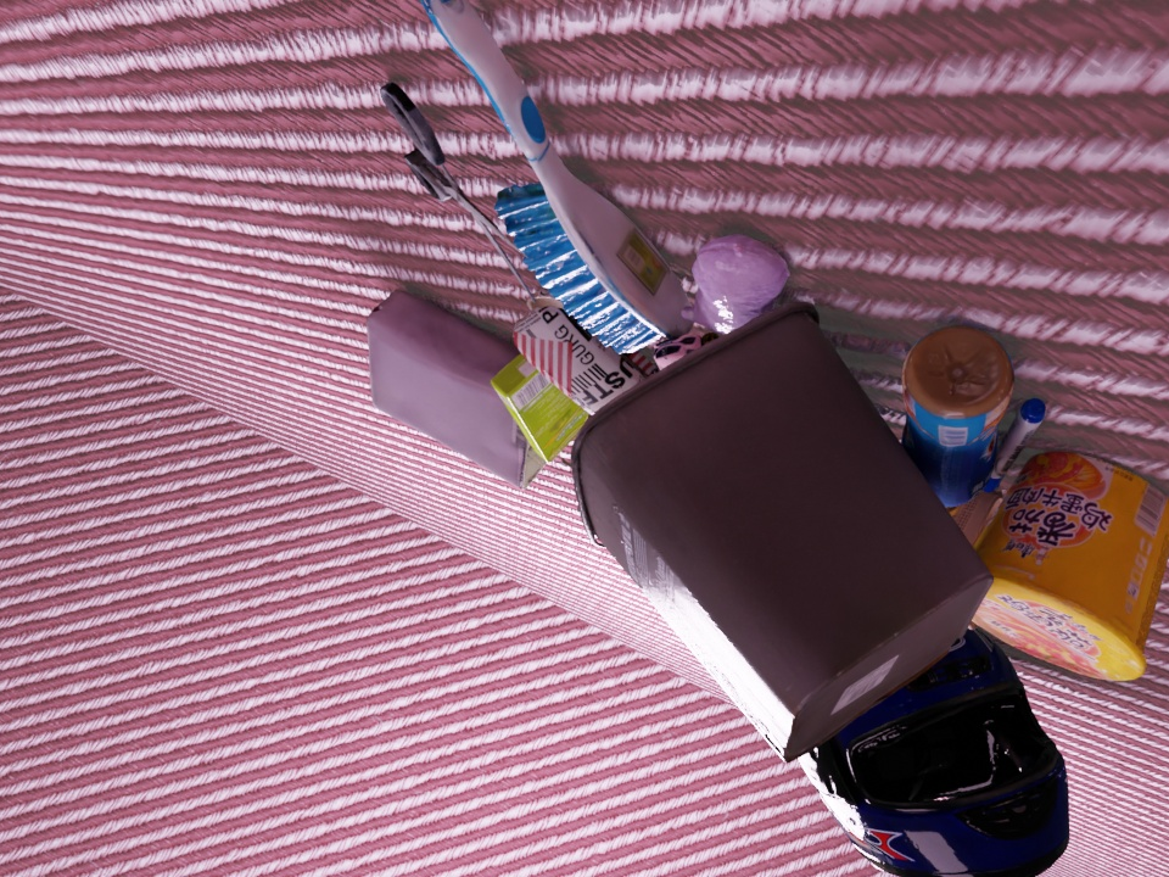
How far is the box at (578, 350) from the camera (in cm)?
97.0
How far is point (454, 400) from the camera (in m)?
1.11
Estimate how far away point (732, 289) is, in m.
0.71
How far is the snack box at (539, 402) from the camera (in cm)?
105.9
